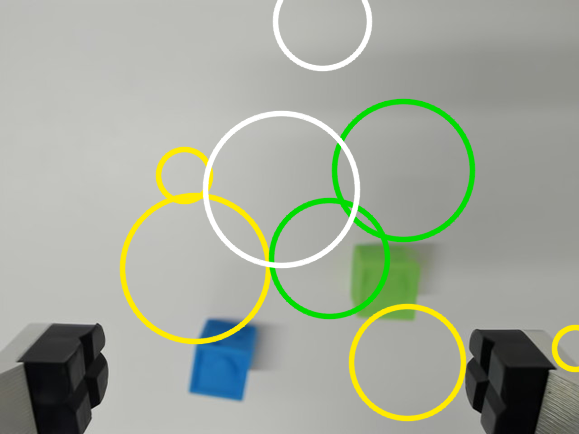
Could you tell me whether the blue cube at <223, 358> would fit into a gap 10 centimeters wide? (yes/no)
Yes.
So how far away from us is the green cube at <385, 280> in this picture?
42.5 centimeters.
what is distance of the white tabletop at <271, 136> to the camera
43.8 centimeters.
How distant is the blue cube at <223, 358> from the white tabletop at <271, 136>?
22.2 centimeters.
